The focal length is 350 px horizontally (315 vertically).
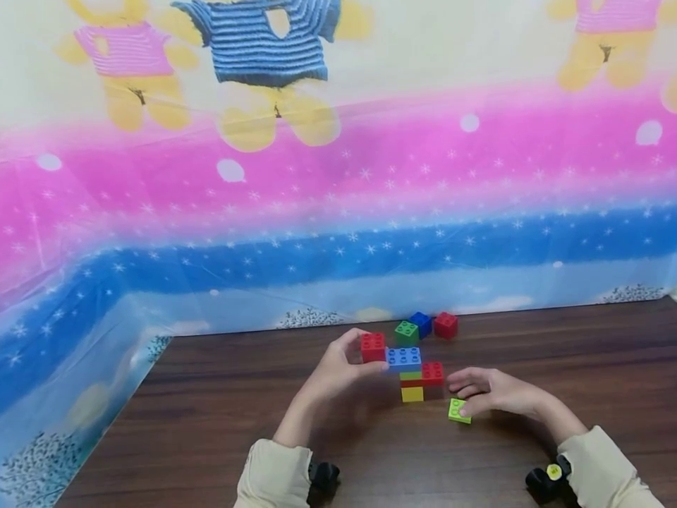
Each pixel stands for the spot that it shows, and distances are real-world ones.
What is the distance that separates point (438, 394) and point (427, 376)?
0.201 ft

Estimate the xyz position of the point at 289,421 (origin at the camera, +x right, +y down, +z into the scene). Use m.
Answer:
(-0.055, 0.210, 0.407)

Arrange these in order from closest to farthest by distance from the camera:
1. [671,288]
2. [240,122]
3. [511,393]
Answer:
[511,393], [240,122], [671,288]

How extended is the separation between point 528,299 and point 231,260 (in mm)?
559

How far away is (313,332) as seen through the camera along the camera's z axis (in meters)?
0.71

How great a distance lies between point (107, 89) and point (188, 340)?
1.591ft

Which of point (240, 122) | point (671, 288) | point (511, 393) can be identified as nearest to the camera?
point (511, 393)

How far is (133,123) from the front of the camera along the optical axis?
52.3 cm

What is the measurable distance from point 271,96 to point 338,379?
42.0cm

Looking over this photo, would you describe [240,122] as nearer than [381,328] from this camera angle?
Yes

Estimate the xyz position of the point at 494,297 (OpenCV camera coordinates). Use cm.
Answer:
(30.1, 9.3, 65.3)

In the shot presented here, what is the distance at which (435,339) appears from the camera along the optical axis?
0.64 m

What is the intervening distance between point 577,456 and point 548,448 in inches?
4.05

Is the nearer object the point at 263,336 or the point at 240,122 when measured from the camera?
the point at 240,122

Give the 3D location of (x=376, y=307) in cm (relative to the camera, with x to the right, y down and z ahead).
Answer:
(7.4, 11.5, 67.6)

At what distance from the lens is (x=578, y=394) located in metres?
0.49

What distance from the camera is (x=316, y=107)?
497 mm

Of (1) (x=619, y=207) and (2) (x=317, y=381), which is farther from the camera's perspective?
(1) (x=619, y=207)

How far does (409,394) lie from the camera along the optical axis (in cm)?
52.1

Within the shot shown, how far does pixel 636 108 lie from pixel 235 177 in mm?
604

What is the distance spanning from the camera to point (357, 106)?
1.636ft

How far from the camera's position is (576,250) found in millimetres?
587

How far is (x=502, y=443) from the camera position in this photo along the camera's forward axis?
45.3 cm
